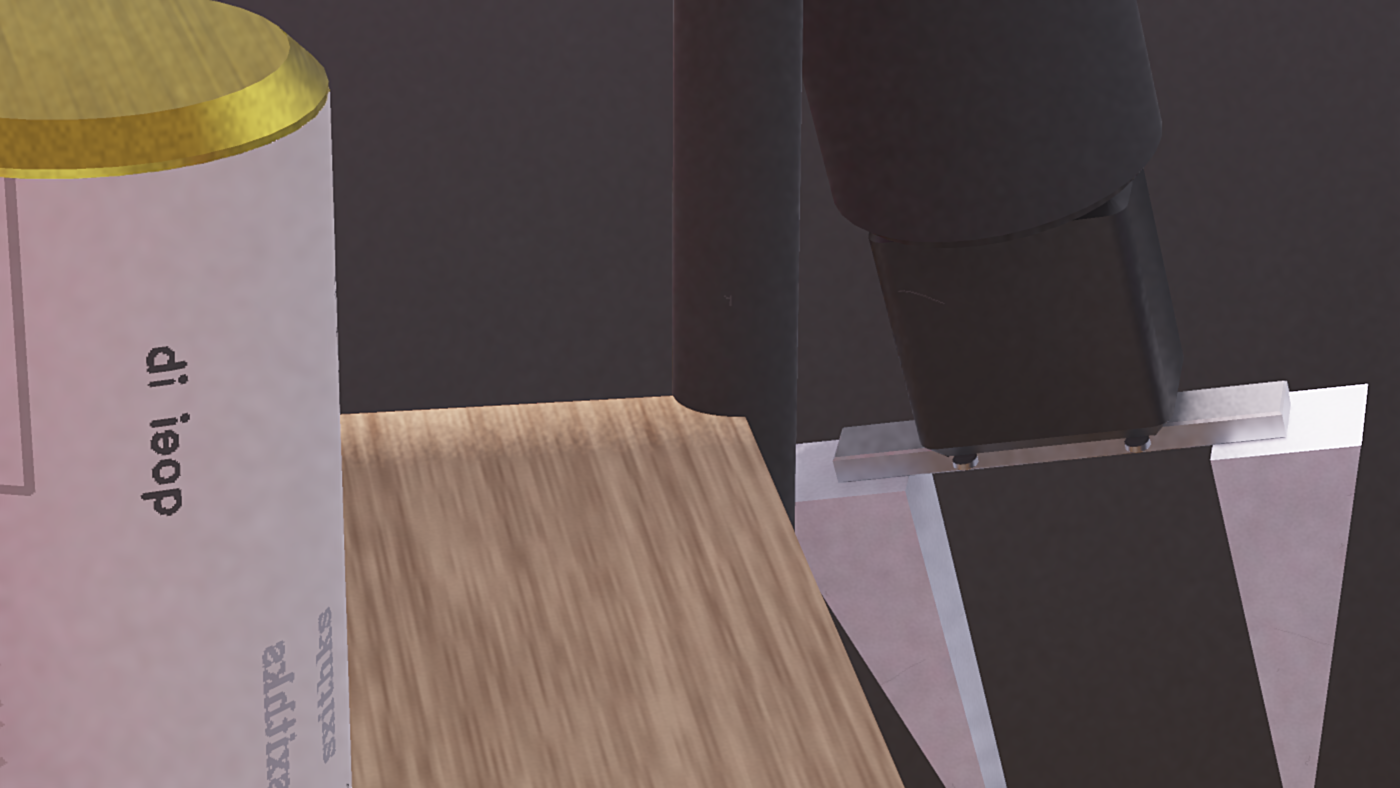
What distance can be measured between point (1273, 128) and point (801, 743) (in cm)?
42.0

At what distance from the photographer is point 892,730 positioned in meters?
1.036

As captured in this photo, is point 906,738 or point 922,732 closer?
point 922,732

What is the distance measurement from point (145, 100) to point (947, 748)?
433mm

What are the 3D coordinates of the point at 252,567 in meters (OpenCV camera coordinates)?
(-0.048, 0.019, 0.438)

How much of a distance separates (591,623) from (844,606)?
0.668 ft

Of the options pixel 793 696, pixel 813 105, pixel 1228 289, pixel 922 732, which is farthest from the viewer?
pixel 1228 289

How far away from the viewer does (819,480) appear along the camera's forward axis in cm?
80.3

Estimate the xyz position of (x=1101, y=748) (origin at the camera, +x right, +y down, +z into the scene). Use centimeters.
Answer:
(10.2, 9.0, 103.1)

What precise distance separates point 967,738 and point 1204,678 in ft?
0.686

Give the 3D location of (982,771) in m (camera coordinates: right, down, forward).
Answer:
(0.058, 0.077, 0.829)

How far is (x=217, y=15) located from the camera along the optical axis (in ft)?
1.468

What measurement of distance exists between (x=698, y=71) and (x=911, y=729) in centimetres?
20.6

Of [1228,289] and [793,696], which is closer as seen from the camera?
[793,696]

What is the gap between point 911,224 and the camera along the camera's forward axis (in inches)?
29.05

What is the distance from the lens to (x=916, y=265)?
760mm

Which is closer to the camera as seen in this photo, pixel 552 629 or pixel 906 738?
pixel 552 629

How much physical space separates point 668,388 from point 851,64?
0.948 feet

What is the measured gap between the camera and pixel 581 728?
58.0 cm

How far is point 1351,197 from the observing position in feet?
3.172

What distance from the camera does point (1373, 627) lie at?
1.009m

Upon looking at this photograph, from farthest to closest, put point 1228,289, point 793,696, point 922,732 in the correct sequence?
point 1228,289 > point 922,732 > point 793,696

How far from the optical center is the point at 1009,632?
102.1cm
